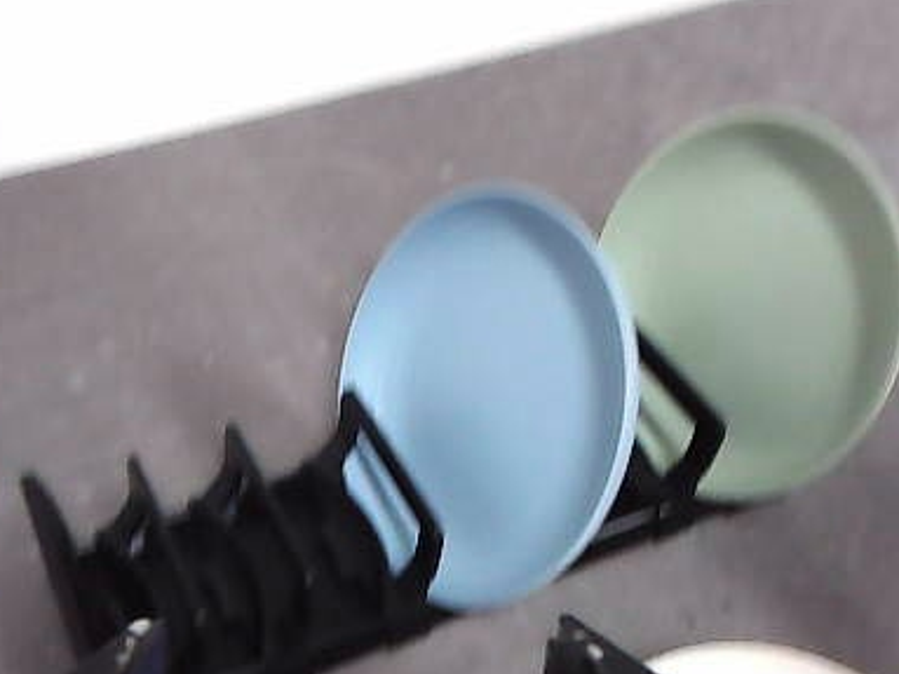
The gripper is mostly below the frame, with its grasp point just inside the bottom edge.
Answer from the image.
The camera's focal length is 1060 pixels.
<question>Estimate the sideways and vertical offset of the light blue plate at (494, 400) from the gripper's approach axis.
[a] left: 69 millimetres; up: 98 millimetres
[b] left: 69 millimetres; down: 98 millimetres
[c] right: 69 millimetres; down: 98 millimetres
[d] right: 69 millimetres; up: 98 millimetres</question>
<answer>[c] right: 69 millimetres; down: 98 millimetres</answer>
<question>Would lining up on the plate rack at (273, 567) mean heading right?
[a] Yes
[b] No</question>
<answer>[b] No</answer>
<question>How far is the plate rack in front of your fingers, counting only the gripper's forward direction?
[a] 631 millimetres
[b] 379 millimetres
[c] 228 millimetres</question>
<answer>[b] 379 millimetres</answer>
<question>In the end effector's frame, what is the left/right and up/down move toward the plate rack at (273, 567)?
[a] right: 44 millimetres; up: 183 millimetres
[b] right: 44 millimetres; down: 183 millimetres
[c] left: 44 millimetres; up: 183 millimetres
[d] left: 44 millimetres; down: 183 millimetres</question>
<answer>[d] left: 44 millimetres; down: 183 millimetres</answer>
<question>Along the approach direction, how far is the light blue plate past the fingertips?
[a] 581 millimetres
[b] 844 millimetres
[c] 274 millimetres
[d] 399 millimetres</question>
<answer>[d] 399 millimetres</answer>
